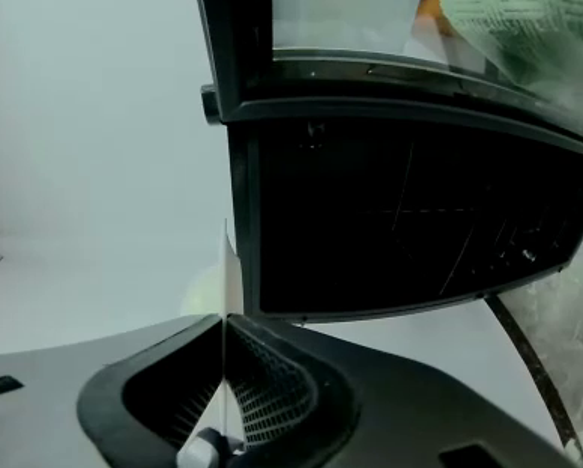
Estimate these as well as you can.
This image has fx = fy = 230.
Operator: How much depth separates the spot at pixel <304, 15> from the point at <403, 203>? A rough figure will do. Don't use digits.
Robot: Twenty-two inches
Operator: The spot at pixel <353, 69> to the point at <403, 203>, how far? A rough figure will do. Don't use digits.
Robot: Twenty-three inches
Operator: how far is the spot at pixel <304, 15> from the spot at pixel <41, 86> in real life
A rough figure will do. Don't use digits.
Robot: Thirty-nine inches
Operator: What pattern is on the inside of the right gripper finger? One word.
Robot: grid
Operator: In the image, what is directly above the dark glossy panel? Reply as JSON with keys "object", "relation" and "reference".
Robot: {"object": "clear glass-like section", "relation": "above", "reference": "dark glossy panel"}
Operator: Find the distance between the spot at pixel <134, 69> and the camera. A rough figure will do. Don't use digits.
Robot: Eighteen inches
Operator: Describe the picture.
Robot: A gripper's dark fingers reach up from the bottom of the view toward a black-framed object with a dark, glossy panel, against a pale background.
